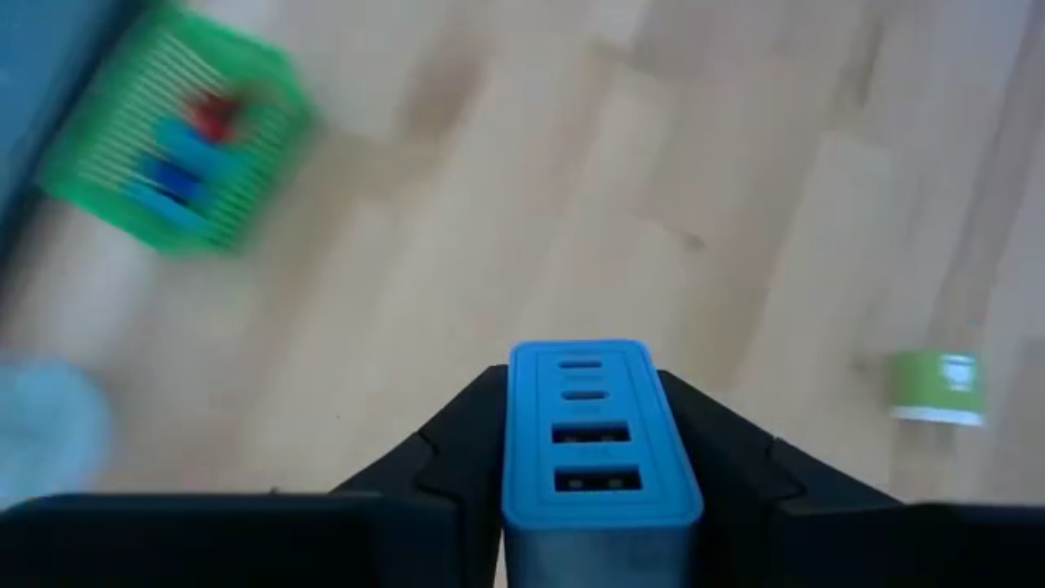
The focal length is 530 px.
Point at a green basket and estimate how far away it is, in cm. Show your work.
Position in the image: (183, 57)
Endpoints: (125, 231), (246, 38)
Size in pixels = √((246 - 125)² + (231 - 38)²) = 228 px
Real size ≈ 14.9 cm
Distance from the camera = focal length · real size / size in pixels = 530 · 14.9 / 228 = 34.6 cm
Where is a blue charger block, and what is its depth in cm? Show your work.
Position in the image: (600, 495)
Endpoints: (505, 463), (688, 463)
Size in pixels = 688 - 505 = 183 px
Real size ≈ 2.6 cm
Distance from the camera = focal length · real size / size in pixels = 530 · 2.6 / 183 = 7.5 cm
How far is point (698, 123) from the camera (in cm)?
35.4
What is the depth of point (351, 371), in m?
0.354
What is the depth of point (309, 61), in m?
0.405
